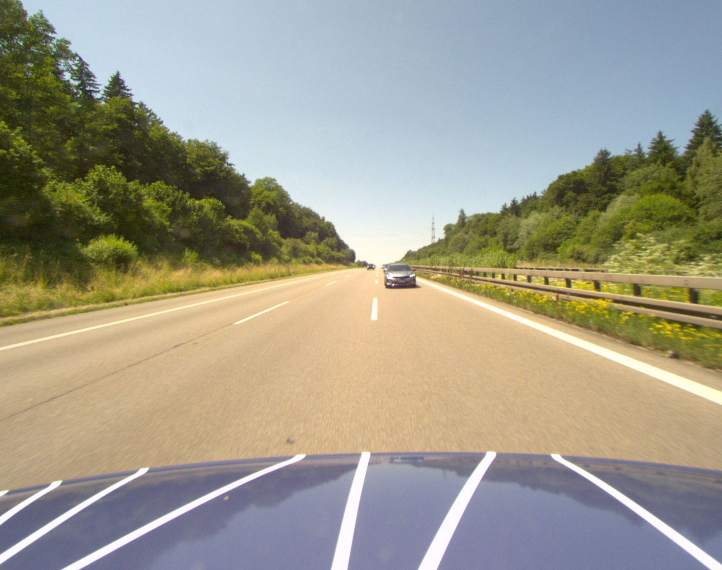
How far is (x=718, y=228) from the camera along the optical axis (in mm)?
35068

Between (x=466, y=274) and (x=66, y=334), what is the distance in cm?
1866

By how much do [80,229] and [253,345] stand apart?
22000 millimetres

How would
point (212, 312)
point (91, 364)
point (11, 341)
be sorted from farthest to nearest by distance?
point (212, 312)
point (11, 341)
point (91, 364)

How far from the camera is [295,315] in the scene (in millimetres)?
12182

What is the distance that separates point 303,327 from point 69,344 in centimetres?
533

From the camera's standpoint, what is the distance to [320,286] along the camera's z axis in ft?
91.0

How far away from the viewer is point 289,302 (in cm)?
1670

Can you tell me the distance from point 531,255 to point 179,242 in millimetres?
67363

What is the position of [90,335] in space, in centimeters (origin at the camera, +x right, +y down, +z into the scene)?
(-706, 130, 983)

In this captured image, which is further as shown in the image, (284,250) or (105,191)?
(284,250)

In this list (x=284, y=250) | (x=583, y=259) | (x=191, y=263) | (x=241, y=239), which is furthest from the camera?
(x=284, y=250)

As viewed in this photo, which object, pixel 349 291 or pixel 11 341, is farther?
pixel 349 291

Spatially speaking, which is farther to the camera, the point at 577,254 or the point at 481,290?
the point at 577,254

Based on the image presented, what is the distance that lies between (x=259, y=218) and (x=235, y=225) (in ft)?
39.5

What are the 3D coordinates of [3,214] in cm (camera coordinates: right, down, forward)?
(-1832, -363, 1908)

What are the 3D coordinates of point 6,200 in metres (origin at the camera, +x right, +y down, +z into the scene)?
(-17.44, -4.17, 18.27)

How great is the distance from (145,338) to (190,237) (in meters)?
31.4

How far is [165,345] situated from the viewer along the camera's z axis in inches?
324

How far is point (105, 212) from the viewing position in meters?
25.7

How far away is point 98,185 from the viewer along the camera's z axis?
26012mm

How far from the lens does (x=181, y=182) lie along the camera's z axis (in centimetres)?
7717

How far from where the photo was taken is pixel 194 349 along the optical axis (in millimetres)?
7742
